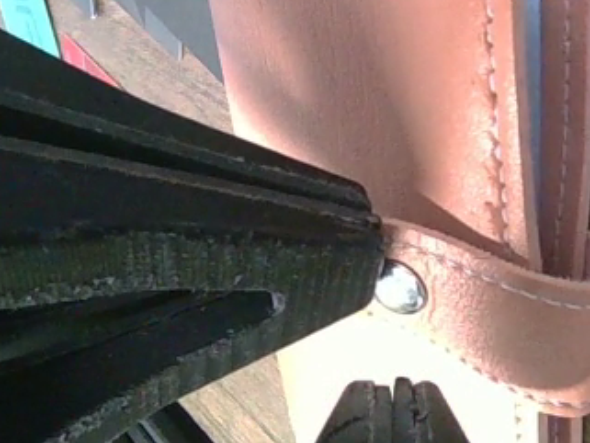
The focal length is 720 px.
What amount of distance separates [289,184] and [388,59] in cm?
2.1

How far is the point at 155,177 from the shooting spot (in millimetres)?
83

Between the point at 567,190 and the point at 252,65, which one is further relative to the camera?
the point at 252,65

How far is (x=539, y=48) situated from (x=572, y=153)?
0.015 metres

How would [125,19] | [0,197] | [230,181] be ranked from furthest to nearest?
[125,19] > [230,181] > [0,197]

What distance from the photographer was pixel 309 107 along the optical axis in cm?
11.3

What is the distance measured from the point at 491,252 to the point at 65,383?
5.9 cm

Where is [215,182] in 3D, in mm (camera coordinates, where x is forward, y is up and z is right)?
(87, 5, -9)

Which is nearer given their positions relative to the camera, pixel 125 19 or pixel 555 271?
pixel 555 271

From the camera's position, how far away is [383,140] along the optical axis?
0.101 metres

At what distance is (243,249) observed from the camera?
8.4cm

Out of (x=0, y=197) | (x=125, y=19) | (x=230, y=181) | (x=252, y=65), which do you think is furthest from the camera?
(x=125, y=19)

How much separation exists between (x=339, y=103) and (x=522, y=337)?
4.2cm

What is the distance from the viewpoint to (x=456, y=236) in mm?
96

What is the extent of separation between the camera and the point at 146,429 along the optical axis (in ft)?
1.240

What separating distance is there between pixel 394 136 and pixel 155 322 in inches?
1.66

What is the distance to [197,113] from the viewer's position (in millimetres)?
199

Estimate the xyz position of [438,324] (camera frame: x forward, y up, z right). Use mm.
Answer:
(100, -14, 20)

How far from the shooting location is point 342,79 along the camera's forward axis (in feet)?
0.340

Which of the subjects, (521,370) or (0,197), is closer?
(0,197)

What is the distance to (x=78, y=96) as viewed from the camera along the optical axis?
87mm

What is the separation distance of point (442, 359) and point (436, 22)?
2.06 inches

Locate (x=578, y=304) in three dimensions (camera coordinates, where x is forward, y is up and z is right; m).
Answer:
(0.088, -0.011, 0.036)
